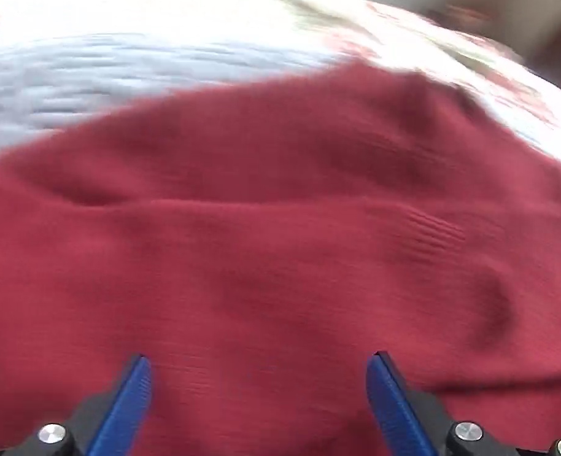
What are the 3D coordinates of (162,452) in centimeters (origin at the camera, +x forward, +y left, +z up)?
(12.5, 4.7, -8.9)

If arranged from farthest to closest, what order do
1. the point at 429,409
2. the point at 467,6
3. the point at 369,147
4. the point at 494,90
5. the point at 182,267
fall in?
the point at 467,6
the point at 494,90
the point at 369,147
the point at 182,267
the point at 429,409

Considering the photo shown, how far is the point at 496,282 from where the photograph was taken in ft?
0.72

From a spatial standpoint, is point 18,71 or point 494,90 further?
point 494,90

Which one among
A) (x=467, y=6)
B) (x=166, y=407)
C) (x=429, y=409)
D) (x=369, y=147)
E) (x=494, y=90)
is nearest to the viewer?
(x=429, y=409)

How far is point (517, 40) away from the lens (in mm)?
1352

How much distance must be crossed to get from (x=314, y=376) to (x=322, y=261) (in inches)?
2.32

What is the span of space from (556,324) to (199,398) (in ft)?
0.85

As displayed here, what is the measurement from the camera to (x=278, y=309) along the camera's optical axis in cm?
17.1

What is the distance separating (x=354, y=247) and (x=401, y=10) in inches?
49.67

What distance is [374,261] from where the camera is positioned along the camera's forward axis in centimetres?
19.9

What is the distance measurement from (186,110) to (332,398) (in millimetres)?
177

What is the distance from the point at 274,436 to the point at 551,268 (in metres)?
0.26

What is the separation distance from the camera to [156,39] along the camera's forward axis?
260 mm

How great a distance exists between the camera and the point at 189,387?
143 mm

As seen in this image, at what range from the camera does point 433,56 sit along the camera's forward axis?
96.2cm

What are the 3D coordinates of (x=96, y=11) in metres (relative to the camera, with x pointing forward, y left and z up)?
(0.645, 0.387, 0.481)

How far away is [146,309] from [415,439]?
123 mm

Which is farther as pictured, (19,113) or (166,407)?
(19,113)

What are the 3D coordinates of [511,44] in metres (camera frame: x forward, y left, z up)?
(1.385, -1.106, 0.890)

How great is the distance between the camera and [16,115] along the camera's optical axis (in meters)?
0.20

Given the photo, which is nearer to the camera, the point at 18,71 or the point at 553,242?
the point at 18,71

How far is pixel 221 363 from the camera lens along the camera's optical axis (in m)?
0.15
